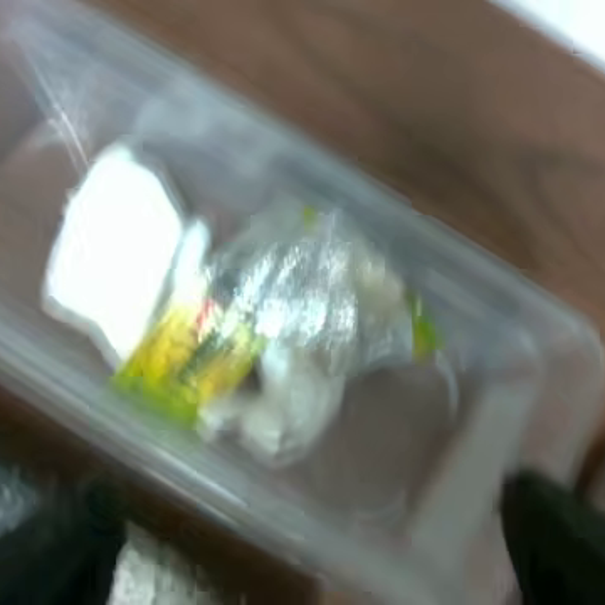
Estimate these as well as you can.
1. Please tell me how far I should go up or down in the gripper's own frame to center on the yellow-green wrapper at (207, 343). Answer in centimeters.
Down by 6.4 centimeters.
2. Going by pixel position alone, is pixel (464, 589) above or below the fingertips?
Below.
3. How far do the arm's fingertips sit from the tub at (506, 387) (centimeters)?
20.5 centimeters.
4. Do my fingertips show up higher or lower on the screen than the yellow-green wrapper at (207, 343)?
Lower.
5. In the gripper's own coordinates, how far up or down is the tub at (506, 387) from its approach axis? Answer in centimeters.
Down by 8.6 centimeters.
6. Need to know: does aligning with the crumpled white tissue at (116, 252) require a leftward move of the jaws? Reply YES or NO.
YES.
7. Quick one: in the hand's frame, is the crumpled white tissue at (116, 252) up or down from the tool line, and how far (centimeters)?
Down by 2.5 centimeters.
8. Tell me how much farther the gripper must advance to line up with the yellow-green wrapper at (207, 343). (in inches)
6.3 inches.
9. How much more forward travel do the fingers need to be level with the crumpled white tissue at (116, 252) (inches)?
7.3 inches.
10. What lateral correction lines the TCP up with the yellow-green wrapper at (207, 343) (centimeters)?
Left by 4.9 centimeters.
